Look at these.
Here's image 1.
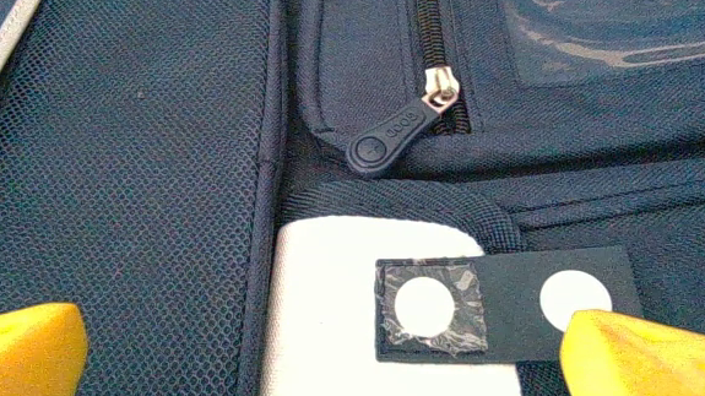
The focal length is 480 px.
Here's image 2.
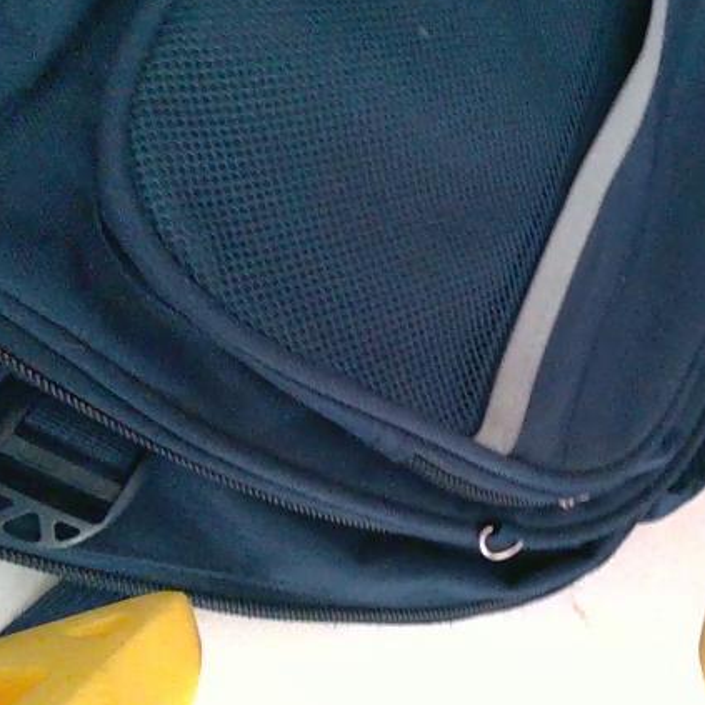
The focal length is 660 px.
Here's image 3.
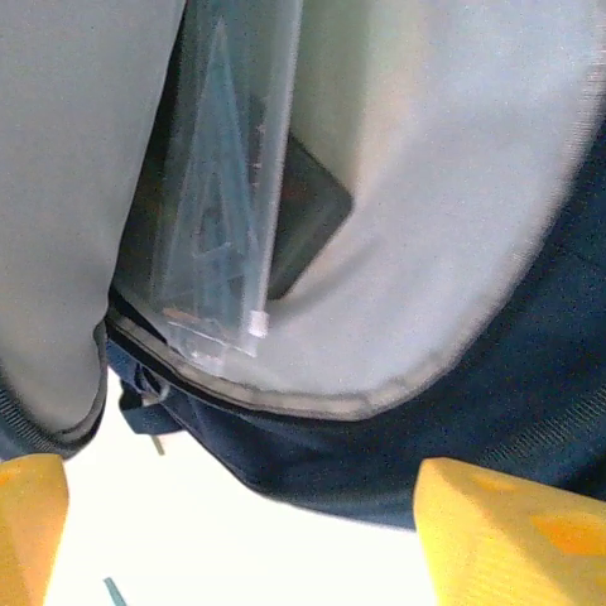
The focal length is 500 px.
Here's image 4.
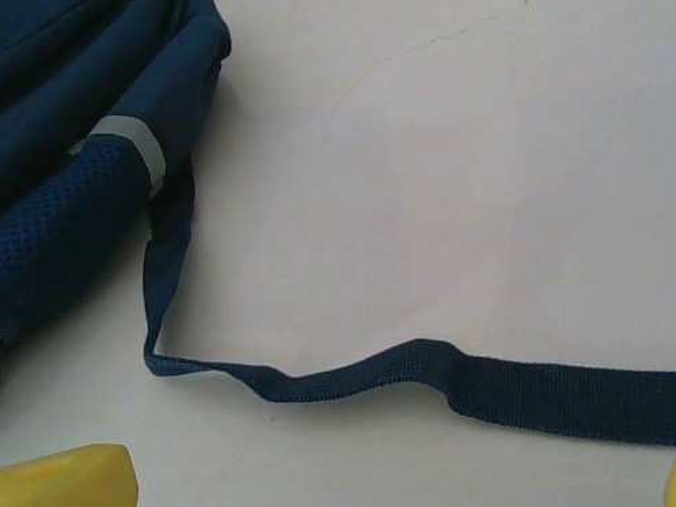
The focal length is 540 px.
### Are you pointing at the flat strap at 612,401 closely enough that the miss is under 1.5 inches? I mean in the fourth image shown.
no

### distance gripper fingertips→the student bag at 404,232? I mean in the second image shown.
roughly 3.1 inches

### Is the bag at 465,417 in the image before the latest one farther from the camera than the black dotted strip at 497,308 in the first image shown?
yes

